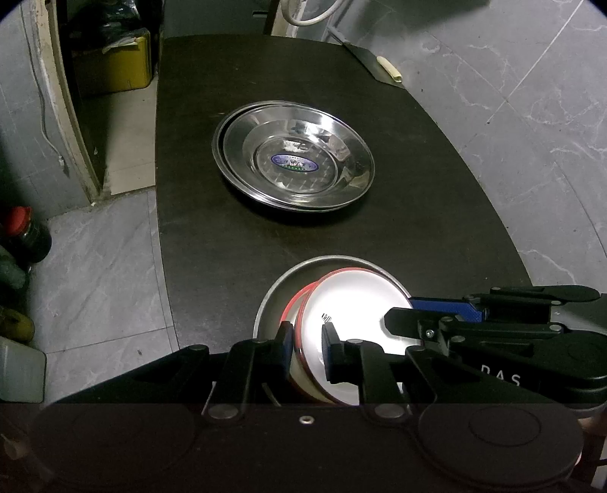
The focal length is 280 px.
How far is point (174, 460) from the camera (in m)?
0.039
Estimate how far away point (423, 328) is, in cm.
16.2
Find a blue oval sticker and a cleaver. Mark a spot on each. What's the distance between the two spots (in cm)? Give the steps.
Blue oval sticker: at (294, 164), depth ≈ 29.4 cm
Cleaver: at (374, 68), depth ≈ 50.0 cm
Gap across the image ≈ 35.5 cm
Depth gap = 50.0 − 29.4 = 20.6 cm
Straight-line distance = √(gap across the image² + depth gap²) = √(35.5² + 20.6²) = 41.0 cm
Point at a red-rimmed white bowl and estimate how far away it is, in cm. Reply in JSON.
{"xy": [357, 307], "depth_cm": 18.7}
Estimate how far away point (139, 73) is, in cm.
118.4
